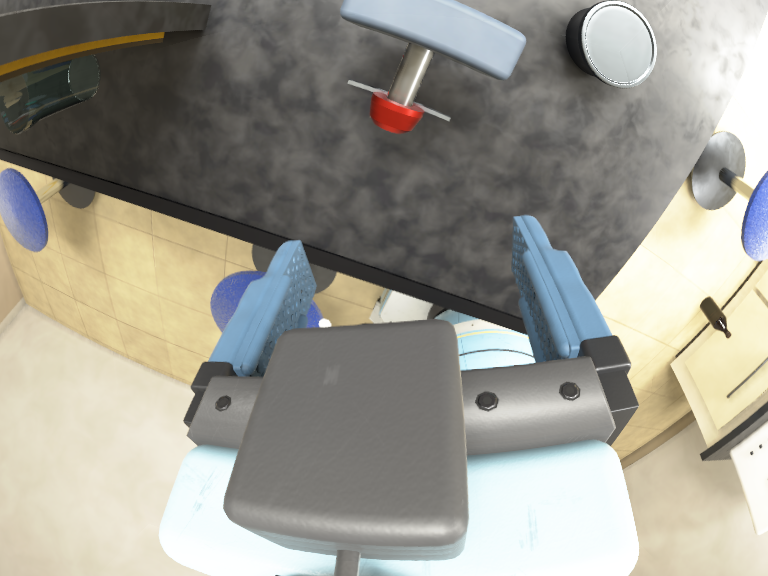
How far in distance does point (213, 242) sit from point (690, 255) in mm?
2465

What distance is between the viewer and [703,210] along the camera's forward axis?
118.4 centimetres

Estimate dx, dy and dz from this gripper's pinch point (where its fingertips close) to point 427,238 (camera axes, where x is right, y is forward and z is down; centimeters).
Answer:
(5.4, 36.0, -5.8)

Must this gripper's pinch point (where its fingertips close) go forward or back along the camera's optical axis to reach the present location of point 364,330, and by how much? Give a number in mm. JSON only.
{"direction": "back", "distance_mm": 100}

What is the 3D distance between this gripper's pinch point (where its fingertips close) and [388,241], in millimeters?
372

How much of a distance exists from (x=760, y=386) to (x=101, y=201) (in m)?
3.778

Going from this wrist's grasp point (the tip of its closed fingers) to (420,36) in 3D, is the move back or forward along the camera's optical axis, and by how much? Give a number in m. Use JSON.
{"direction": "forward", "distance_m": 0.050}

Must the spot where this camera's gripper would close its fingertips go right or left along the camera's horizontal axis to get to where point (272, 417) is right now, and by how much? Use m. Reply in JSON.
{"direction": "left", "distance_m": 0.027}

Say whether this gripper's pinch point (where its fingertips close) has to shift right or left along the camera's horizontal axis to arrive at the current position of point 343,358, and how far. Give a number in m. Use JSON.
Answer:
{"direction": "left", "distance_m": 0.017}

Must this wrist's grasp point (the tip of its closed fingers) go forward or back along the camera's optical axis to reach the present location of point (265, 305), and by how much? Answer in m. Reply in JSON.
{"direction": "back", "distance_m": 0.036}

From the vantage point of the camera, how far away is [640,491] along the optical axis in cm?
250.9

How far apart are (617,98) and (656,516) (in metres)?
3.915

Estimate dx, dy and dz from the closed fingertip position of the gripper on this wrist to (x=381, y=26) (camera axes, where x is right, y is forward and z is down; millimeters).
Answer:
(-13, 48, -175)

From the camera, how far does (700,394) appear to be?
149.4 cm

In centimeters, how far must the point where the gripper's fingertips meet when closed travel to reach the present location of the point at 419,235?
36.5

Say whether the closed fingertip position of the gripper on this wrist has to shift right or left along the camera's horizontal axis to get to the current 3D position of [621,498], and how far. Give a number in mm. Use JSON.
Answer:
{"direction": "right", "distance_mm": 30}

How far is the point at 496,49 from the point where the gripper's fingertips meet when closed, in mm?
183

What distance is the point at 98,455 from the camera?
5.476 ft

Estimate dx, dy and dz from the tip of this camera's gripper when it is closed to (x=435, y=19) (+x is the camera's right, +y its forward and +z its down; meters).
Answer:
(0.026, 0.041, -0.177)

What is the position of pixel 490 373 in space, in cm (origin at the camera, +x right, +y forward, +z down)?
(2.3, 7.1, 1.8)
